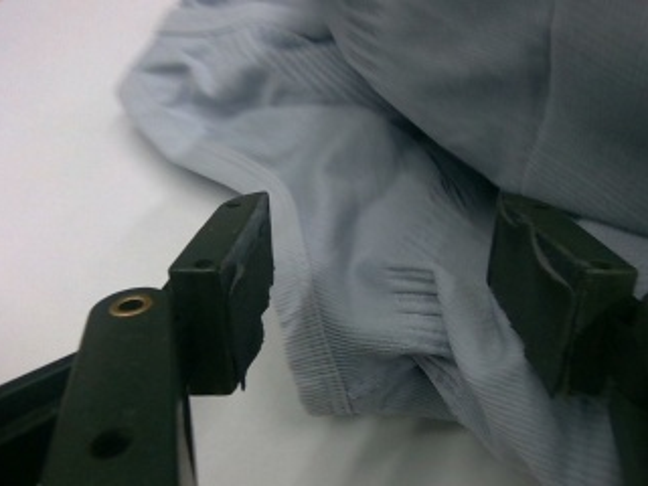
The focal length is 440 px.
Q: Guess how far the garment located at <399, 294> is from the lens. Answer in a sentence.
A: The camera is 124 mm from the garment located at <399, 294>.
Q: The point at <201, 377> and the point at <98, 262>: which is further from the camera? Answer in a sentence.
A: The more distant is the point at <98, 262>.
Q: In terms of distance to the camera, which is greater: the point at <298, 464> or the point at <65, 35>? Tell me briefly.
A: The point at <65, 35>, I'd say.
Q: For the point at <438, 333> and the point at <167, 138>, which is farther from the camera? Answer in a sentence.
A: The point at <167, 138> is the more distant one.
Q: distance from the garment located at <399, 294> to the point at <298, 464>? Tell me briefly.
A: Best guess: 57 mm.
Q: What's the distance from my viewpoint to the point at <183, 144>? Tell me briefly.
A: 194 mm or so.
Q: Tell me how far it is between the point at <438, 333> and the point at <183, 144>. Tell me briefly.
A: Best guess: 139 mm.
